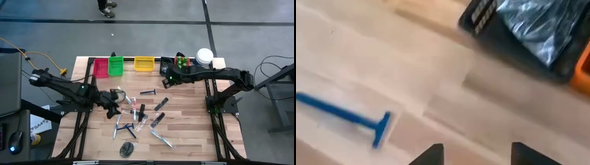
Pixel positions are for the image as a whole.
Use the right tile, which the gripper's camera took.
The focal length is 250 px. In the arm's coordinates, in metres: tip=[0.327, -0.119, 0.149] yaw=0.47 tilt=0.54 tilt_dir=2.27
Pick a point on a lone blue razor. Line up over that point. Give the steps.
Lone blue razor: pixel (344, 116)
Spot straight below the gripper: (486, 151)
Offset right in the image ≈ -0.153 m
Offset up in the image ≈ 0.035 m
Image right, in the arm's axes = (cos(yaw), sin(yaw)) = (cos(0.47), sin(0.47)) = (0.892, 0.453)
Image up, in the arm's axes = (-sin(yaw), cos(yaw)) = (-0.453, 0.892)
Move = offset right × image right + offset up × image up = -0.153 × (0.892, 0.453) + 0.035 × (-0.453, 0.892) = (-0.152, -0.038) m
Goal = tip + move = (0.327, -0.119) + (-0.152, -0.038) = (0.175, -0.157) m
Distance to move = √((-0.152)² + (-0.038)²) = 0.157 m
Lined up before moving (within 0.02 m)? 0.157 ≥ 0.02, so no
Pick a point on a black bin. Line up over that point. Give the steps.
Black bin: pixel (537, 8)
Spot straight below the gripper: (486, 151)
Offset right in the image ≈ 0.055 m
Offset up in the image ≈ 0.148 m
Image right, in the arm's axes = (cos(yaw), sin(yaw)) = (cos(0.47), sin(0.47)) = (0.892, 0.453)
Image up, in the arm's axes = (-sin(yaw), cos(yaw)) = (-0.453, 0.892)
Move = offset right × image right + offset up × image up = 0.055 × (0.892, 0.453) + 0.148 × (-0.453, 0.892) = (-0.018, 0.157) m
Goal = tip + move = (0.327, -0.119) + (-0.018, 0.157) = (0.309, 0.038) m
Distance to move = √((-0.018)² + 0.157²) = 0.158 m
Lined up before moving (within 0.02 m)? 0.158 ≥ 0.02, so no
